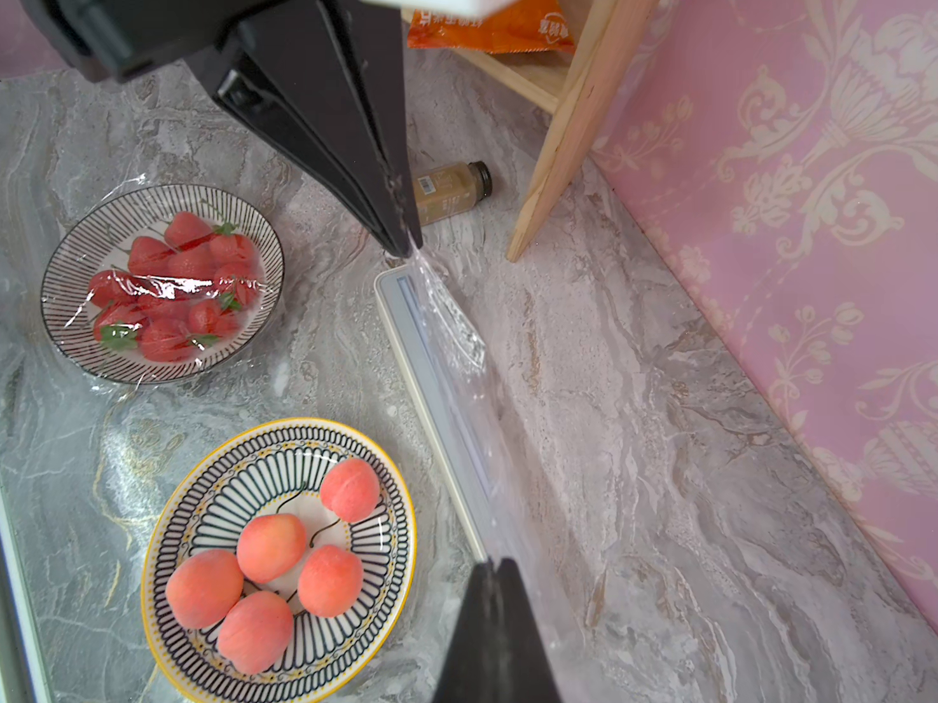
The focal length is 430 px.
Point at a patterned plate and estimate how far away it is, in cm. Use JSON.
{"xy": [261, 475], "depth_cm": 38.9}
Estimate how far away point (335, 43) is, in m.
0.110
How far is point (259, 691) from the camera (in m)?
0.323
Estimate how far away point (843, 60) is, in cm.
34.4
